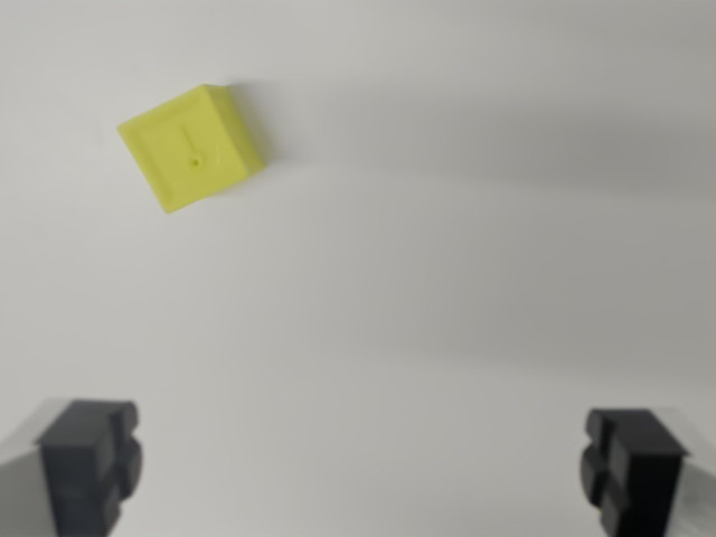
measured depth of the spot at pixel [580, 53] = 35.2 centimeters
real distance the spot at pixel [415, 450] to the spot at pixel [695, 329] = 21.8 centimeters
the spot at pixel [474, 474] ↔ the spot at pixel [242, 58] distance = 33.8 centimeters
